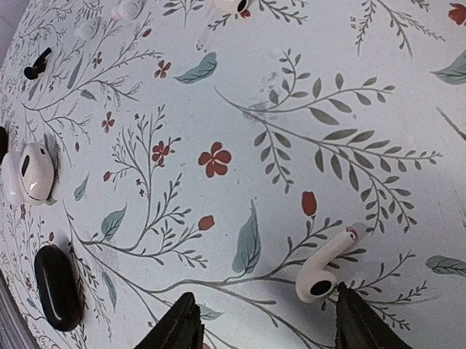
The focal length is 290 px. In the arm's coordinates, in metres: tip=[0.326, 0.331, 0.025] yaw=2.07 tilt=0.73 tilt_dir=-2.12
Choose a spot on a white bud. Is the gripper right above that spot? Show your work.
White bud: pixel (315, 271)
Where the gripper would land: (285, 292)
Error right in the picture ≈ 0.015 m
Error up in the picture ≈ 0.011 m
Picture right, in the arm's axes = (cos(yaw), sin(yaw)) = (cos(2.07), sin(2.07)) = (-0.479, 0.878)
Picture up, in the arm's axes = (-sin(yaw), cos(yaw)) = (-0.878, -0.479)
Move = error right × picture right + error up × picture up = 0.015 × (-0.479, 0.878) + 0.011 × (-0.878, -0.479) = (-0.017, 0.008) m
Goal = tip + move = (0.326, 0.331) + (-0.017, 0.008) = (0.309, 0.339) m
Length of the move = √((-0.017)² + 0.008²) = 0.019 m
Lined up (within 0.02 m)? 0.019 < 0.02, so yes
